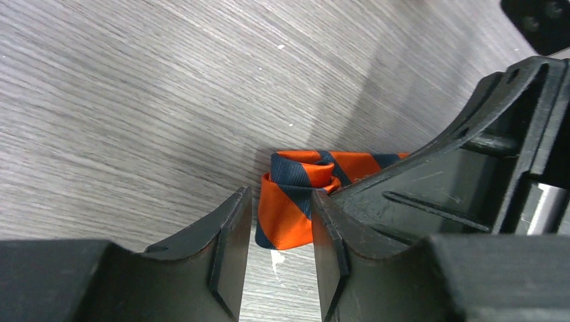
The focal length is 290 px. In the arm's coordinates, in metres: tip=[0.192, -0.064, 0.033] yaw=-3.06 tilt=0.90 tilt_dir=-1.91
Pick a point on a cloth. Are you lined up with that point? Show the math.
Cloth: at (307, 171)
Spot straight below the gripper: (276, 196)
Gap right in the picture ~ 0.019 m
Gap up in the picture ~ 0.011 m
Picture right, in the arm's axes = (cos(yaw), sin(yaw)) = (cos(-3.06), sin(-3.06)) = (-0.997, -0.082)
Picture up, in the arm's axes = (-sin(yaw), cos(yaw)) = (0.082, -0.997)
Move = gap right * picture right + gap up * picture up = 0.019 * (-0.997, -0.082) + 0.011 * (0.082, -0.997) = (-0.018, -0.013) m
Target = tip + move = (0.192, -0.064) + (-0.018, -0.013) = (0.174, -0.077) m
Distance to move = sqrt((-0.018)**2 + (-0.013)**2) = 0.022 m
Lined up (within 0.02 m)? 0.022 >= 0.02, so no
